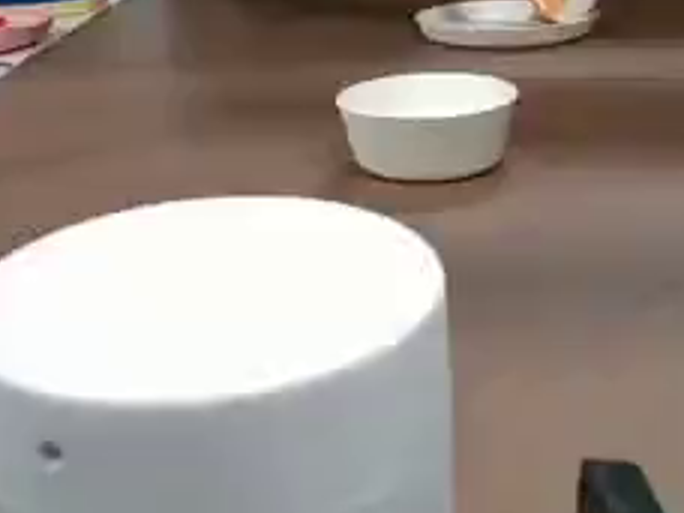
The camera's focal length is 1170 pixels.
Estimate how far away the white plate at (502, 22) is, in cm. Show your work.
Real span ≈ 17.5 cm
Edges: (423, 34), (599, 11)
Apparent span = √((599 − 423)² + (34 − 11)²) = 177 px
Depth = focal length × real span ÷ apparent span = 1170 × 17.5 ÷ 177 = 115.7 cm
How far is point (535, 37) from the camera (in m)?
1.12
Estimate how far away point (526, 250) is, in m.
0.62
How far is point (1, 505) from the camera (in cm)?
13.5
